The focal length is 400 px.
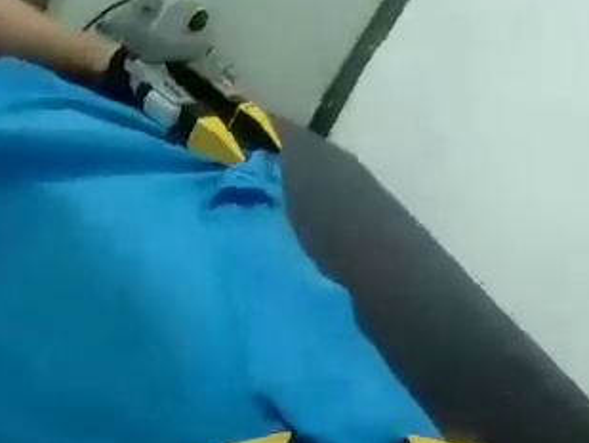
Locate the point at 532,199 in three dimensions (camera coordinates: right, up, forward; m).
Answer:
(0.283, 0.031, 0.423)

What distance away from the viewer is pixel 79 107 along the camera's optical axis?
25.9 cm

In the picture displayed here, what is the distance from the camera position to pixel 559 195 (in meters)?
0.387

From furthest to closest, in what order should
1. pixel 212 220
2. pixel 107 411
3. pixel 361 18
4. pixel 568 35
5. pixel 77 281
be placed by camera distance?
1. pixel 361 18
2. pixel 568 35
3. pixel 212 220
4. pixel 77 281
5. pixel 107 411

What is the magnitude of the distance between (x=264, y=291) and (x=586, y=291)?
1.107 feet

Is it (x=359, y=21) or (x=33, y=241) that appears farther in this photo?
(x=359, y=21)

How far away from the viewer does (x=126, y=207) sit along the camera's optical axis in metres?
0.205

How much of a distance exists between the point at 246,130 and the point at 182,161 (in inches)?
3.69

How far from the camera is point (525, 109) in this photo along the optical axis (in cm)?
46.9

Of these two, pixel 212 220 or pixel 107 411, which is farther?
pixel 212 220

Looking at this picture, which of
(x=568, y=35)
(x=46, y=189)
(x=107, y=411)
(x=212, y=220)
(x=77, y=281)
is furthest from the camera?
(x=568, y=35)

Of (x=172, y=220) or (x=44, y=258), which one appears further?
(x=172, y=220)

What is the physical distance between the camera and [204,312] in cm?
15.7

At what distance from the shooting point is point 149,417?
10.5cm

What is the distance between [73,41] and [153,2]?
5.19 inches

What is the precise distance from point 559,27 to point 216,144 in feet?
1.664

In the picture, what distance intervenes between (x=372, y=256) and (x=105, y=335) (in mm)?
260

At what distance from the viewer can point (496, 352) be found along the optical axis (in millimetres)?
279

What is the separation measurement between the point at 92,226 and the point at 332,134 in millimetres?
861

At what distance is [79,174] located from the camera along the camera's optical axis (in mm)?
211

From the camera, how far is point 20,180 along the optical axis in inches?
7.10

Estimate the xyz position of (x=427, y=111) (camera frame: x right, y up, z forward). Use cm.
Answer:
(23.2, 20.0, 67.3)

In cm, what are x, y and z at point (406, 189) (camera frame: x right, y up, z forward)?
(18.7, 5.4, 65.8)
